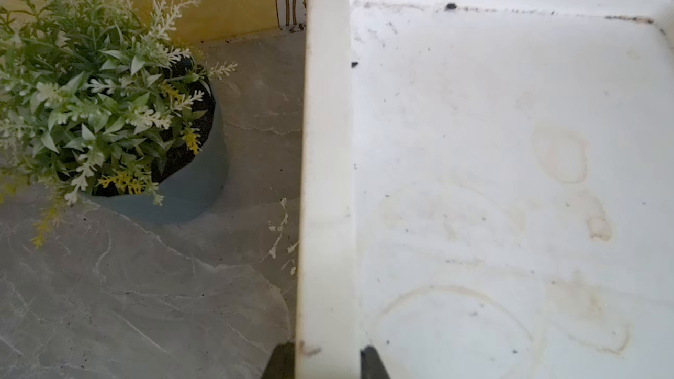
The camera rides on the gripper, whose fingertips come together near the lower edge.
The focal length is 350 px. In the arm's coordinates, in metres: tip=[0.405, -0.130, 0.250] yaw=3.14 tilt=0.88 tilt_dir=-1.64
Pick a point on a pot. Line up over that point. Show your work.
Pot: pixel (188, 184)
Spot straight below the gripper: (320, 366)
Error right in the picture ~ -0.092 m
Error up in the picture ~ 0.111 m
Picture right, in the arm's axes = (cos(yaw), sin(yaw)) = (cos(3.14), sin(3.14)) = (-1.000, 0.002)
Picture up, in the arm's axes = (-sin(yaw), cos(yaw)) = (-0.002, -1.000)
Move = error right * picture right + error up * picture up = -0.092 * (-1.000, 0.002) + 0.111 * (-0.002, -1.000) = (0.092, -0.111) m
Target = tip + move = (0.405, -0.130) + (0.092, -0.111) = (0.497, -0.241) m
Distance to move = sqrt(0.092**2 + (-0.111)**2) = 0.144 m
Lined up already (within 0.02 m)? 0.144 >= 0.02, so no
